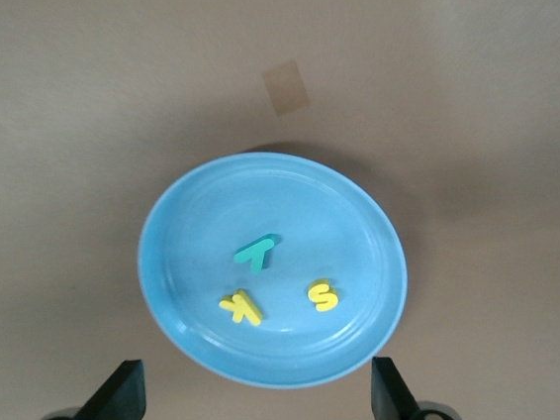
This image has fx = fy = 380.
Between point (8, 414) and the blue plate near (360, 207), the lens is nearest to the blue plate near (360, 207).
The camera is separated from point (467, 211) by twenty-seven centimetres.
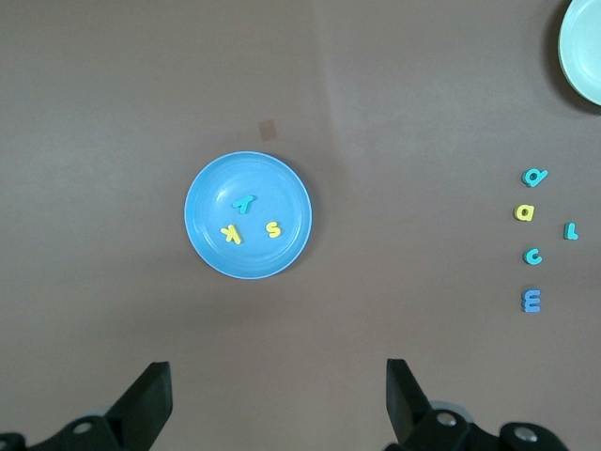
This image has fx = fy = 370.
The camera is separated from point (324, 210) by fifty-eight centimetres.
